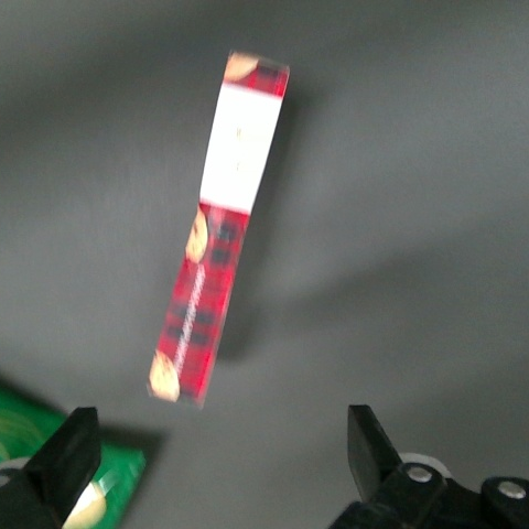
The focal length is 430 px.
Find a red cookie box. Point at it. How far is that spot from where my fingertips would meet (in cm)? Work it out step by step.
Where the fingertips would meet: pixel (219, 407), depth ≈ 16.3 cm
Red cookie box: pixel (216, 225), depth ≈ 26.0 cm
Forward = object depth - fingertip depth = 26.0 - 16.3 = 9.7 cm
Right of the fingertips ≈ -0.9 cm
Down from the fingertips ≈ -8.0 cm
Straight-line distance = √(forward² + right² + down²) = √(9.7² + (-0.9)² + (-8.0)²) = 12.6 cm
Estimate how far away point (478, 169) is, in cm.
31.5
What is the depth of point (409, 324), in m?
0.340
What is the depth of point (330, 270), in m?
0.335
